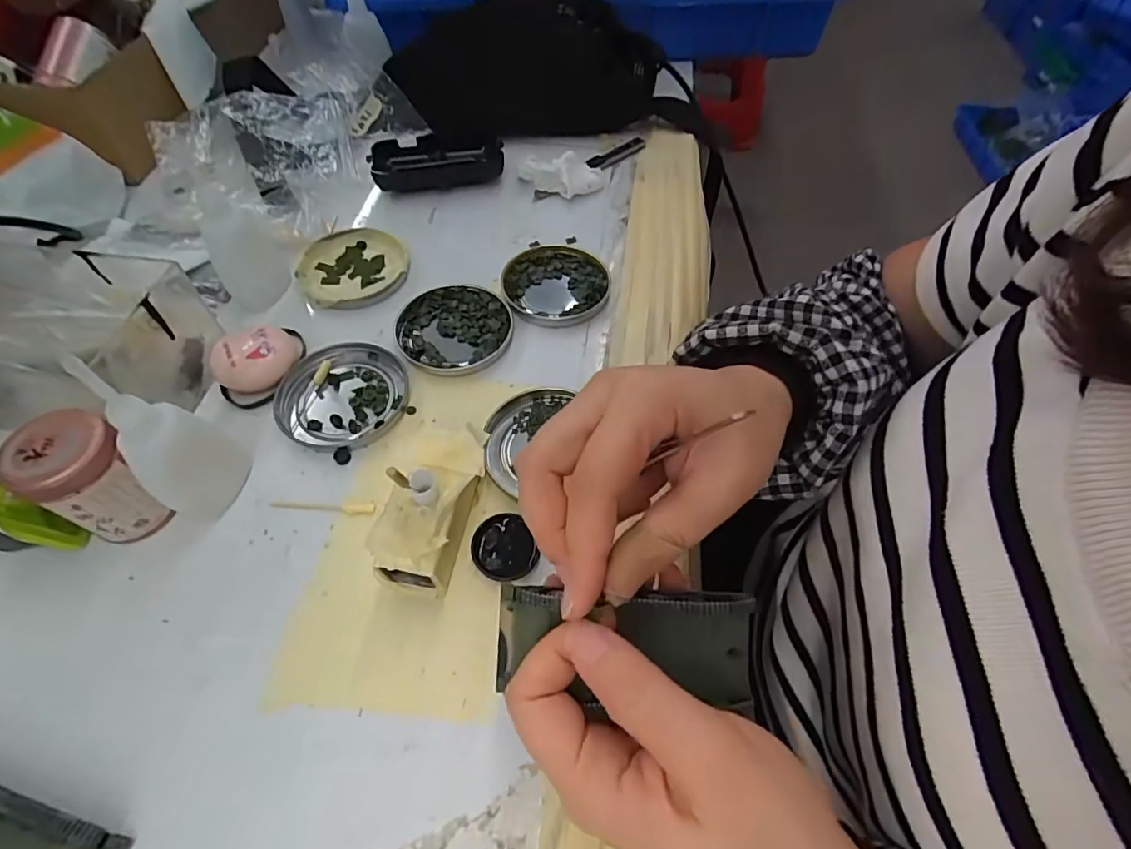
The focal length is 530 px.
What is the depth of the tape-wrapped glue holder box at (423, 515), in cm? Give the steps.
Opposite edges: (444, 435), (402, 587)
True span ≈ 8.2 cm
Span in the image = √((444 - 402)² + (587 - 435)²) = 158 px
Distance = focal length · true span / span in the image = 530 · 8.2 / 158 = 27.5 cm
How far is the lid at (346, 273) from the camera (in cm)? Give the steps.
Opposite edges: (295, 269), (409, 269)
True span ≈ 8.6 cm
Span in the image = 409 - 295 = 114 px
Distance = focal length · true span / span in the image = 530 · 8.6 / 114 = 40.0 cm
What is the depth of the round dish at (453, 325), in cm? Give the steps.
Opposite edges: (394, 330), (513, 330)
True span ≈ 8.2 cm
Span in the image = 513 - 394 = 119 px
Distance = focal length · true span / span in the image = 530 · 8.2 / 119 = 36.5 cm
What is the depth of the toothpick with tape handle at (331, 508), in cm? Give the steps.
Opposite edges: (271, 506), (376, 507)
True span ≈ 5.9 cm
Span in the image = √((376 - 271)² + (507 - 506)²) = 105 px
Distance = focal length · true span / span in the image = 530 · 5.9 / 105 = 29.8 cm
